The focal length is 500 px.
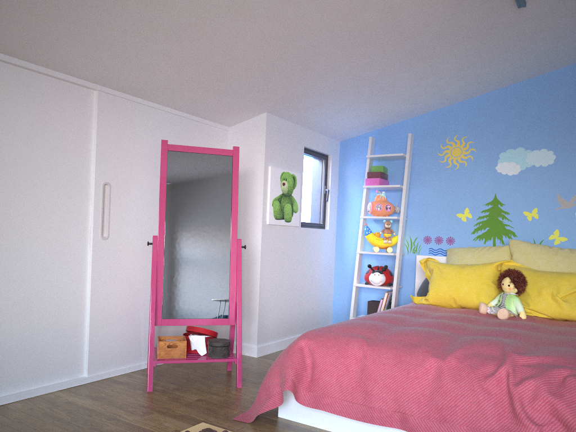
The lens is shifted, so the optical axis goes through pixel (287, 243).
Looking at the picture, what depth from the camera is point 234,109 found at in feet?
11.8

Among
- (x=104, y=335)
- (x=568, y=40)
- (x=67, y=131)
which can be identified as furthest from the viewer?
(x=568, y=40)

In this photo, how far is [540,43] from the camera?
3.27 metres

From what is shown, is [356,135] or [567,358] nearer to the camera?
[567,358]

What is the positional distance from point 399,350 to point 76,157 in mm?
2069

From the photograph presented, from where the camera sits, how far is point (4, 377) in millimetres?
2569

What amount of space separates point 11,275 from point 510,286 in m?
2.90

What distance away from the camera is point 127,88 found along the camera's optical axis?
302 centimetres

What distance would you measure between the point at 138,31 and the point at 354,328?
1.84 m

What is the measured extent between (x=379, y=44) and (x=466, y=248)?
5.83ft

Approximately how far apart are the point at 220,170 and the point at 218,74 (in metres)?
0.58

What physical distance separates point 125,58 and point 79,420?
1.87m

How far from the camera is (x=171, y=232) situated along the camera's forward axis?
306 cm

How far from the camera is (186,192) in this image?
3.11 meters

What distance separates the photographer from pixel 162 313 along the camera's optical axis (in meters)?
3.01

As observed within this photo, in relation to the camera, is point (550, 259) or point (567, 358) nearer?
point (567, 358)

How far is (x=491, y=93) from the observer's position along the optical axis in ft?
13.2

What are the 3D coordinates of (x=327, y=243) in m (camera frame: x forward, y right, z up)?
(4.62, 0.36, 0.00)

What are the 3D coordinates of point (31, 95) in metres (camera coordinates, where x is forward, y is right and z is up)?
(2.63, -1.35, 0.78)

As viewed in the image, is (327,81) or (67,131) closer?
(67,131)

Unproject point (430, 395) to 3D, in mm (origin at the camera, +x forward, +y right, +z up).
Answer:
(2089, 596, -639)

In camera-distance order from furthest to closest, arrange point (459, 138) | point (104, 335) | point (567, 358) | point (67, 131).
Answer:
point (459, 138) → point (104, 335) → point (67, 131) → point (567, 358)

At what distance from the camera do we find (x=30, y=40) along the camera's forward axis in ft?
7.83
